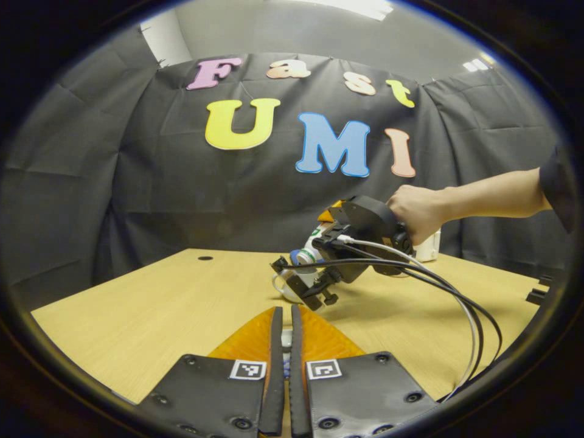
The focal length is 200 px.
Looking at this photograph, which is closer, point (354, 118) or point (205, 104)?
point (205, 104)

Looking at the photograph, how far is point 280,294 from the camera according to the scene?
1.319 feet

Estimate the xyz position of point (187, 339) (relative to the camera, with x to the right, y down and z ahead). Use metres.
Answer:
(-0.146, 0.193, 0.197)

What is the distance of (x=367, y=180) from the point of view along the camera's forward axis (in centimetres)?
85.6

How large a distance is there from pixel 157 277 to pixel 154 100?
98.9cm

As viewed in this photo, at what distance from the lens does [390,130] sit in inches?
33.33

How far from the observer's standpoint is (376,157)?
85.2cm

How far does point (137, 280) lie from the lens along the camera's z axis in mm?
365

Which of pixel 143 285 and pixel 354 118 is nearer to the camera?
pixel 143 285

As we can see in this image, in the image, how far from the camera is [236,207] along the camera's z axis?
791mm

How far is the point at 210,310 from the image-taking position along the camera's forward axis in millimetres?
300

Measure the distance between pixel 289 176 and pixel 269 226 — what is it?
251 millimetres

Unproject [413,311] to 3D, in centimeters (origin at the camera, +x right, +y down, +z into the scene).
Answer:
(23.2, 19.5, 27.8)

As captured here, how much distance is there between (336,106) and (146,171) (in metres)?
0.968

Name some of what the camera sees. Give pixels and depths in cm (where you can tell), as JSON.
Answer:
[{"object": "teapot", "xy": [288, 291]}, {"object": "wooden table", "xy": [167, 303], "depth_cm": 29.0}, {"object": "bottle", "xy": [310, 249]}]

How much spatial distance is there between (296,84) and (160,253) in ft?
3.800

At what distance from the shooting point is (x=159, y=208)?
72.5 centimetres
